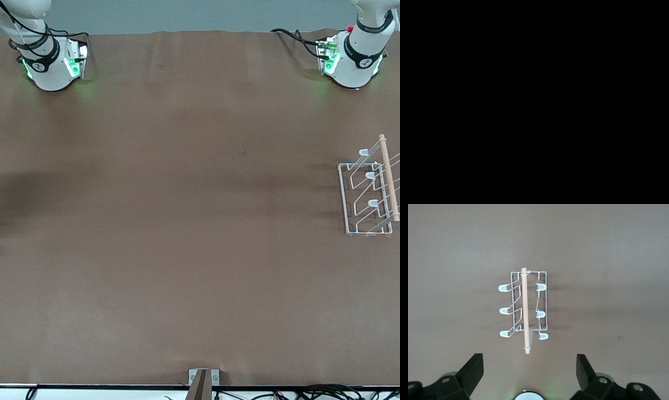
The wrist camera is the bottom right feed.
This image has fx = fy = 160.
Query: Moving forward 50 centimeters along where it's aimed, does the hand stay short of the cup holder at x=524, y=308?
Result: no
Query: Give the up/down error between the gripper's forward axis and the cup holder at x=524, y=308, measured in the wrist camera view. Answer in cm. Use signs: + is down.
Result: -2.5
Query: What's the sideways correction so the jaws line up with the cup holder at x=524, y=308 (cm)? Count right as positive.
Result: -3.3
